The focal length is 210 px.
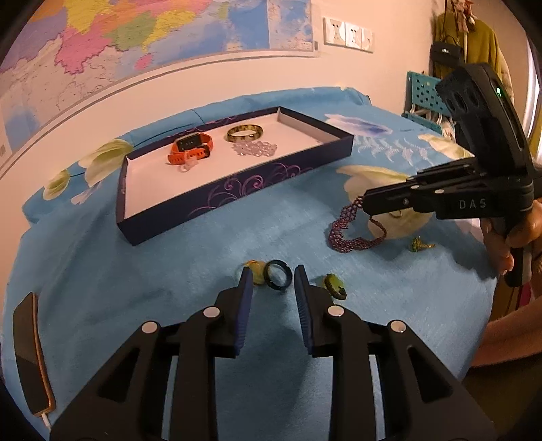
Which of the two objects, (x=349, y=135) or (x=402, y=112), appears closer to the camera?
(x=349, y=135)

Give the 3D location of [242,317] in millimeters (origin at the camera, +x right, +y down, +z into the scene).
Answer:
(-13, 43, 83)

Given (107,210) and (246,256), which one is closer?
(246,256)

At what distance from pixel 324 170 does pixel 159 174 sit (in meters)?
0.223

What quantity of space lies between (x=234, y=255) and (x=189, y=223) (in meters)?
0.062

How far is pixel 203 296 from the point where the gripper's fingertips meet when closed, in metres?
0.053

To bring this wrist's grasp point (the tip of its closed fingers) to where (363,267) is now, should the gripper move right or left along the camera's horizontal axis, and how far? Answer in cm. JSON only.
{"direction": "right", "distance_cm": 7.1}

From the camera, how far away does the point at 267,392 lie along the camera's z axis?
88mm

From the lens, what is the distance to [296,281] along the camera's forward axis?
0.111 metres

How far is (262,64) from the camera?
38.3 centimetres

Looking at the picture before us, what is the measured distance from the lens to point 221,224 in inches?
7.34

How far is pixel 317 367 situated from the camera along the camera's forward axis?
98 mm

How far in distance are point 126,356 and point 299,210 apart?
0.577 feet

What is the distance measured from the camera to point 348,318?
2.81 inches

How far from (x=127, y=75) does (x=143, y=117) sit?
9.9cm

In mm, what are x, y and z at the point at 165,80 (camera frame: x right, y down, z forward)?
(-207, -268, 299)

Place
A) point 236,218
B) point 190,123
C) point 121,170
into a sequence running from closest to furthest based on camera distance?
1. point 236,218
2. point 121,170
3. point 190,123

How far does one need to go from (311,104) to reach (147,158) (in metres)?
0.411

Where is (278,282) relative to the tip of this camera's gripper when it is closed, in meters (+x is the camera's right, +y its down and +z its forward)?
(0.004, 0.008, 0.006)

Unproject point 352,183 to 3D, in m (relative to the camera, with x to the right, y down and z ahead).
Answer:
(0.092, -0.041, 0.224)

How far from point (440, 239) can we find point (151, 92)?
0.501 metres

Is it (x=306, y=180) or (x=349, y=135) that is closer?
(x=306, y=180)

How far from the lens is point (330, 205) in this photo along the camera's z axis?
19.9cm

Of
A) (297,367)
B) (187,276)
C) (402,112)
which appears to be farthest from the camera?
(402,112)

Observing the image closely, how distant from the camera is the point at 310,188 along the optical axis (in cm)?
21.9

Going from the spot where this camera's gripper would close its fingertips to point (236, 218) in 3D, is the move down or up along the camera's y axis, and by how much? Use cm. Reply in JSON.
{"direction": "up", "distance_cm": 3.5}

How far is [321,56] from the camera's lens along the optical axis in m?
0.434
